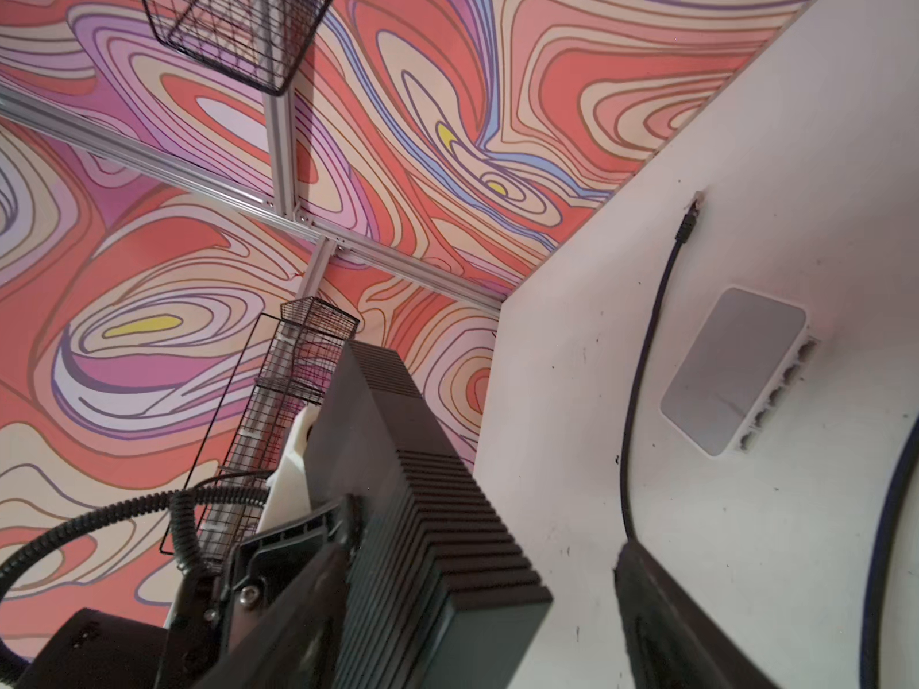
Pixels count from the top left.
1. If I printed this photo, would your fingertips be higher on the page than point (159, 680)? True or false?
True.
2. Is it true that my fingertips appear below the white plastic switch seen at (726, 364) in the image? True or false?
True.
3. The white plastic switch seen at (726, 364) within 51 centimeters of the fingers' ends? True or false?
True.
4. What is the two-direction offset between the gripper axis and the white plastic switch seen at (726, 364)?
17.2 centimeters to the right, then 4.1 centimeters down.
